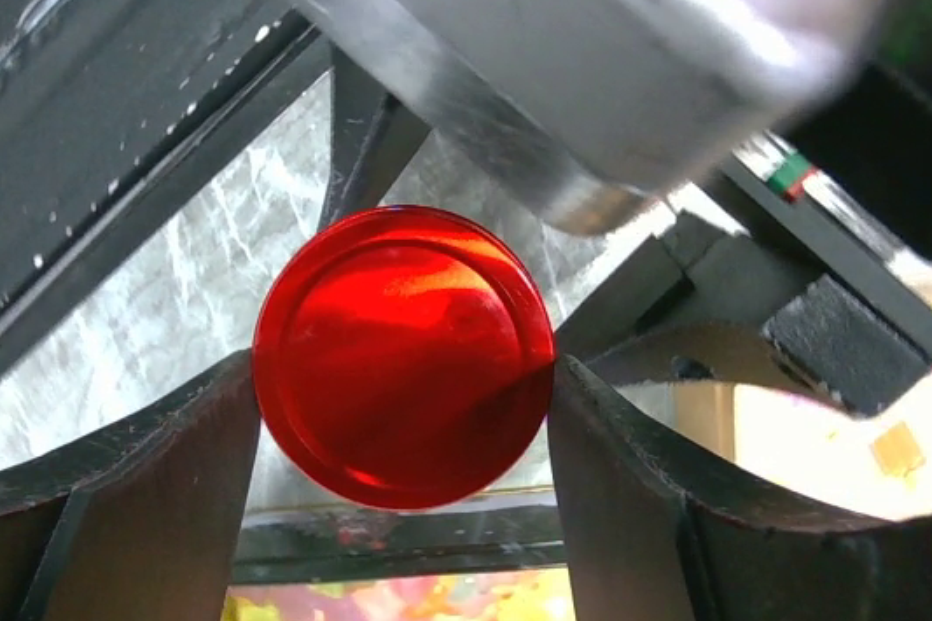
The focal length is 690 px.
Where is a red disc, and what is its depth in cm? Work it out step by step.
Position in the image: (406, 350)
Edge pixels: (403, 207), (403, 508)
Apparent size = 508 − 207 = 301 px
Actual size ≈ 6.1 cm
Depth = focal length × actual size ÷ apparent size = 690 × 6.1 ÷ 301 = 14.0 cm
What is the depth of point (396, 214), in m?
0.137
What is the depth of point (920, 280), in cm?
25.2
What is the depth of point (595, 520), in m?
0.112
